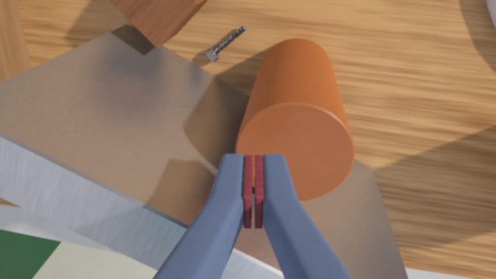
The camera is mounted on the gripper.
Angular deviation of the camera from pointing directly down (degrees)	32
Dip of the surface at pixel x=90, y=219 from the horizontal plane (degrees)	0
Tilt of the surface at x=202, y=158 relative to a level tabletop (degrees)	90
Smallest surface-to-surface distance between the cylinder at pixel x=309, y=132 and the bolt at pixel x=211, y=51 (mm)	15
